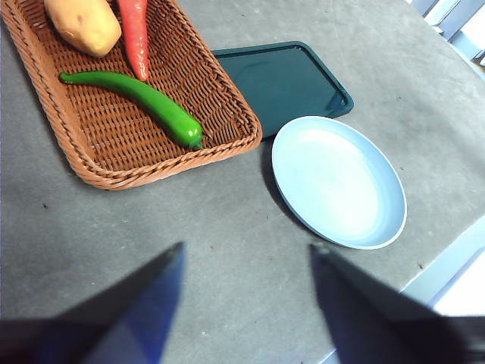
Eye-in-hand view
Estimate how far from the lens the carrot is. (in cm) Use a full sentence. Looking through the camera, the carrot is about 40.5 cm away.
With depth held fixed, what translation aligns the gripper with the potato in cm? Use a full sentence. The gripper is lined up with the potato once it moves 17.3 cm left and 10.0 cm up.
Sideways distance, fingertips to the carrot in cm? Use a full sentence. The lateral offset of the carrot from the gripper fingertips is 13.3 cm left.
